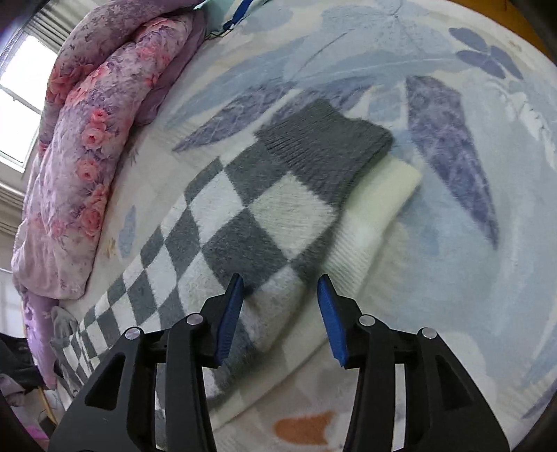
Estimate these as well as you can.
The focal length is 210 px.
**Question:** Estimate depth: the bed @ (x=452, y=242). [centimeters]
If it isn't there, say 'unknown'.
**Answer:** 11.5 centimetres.

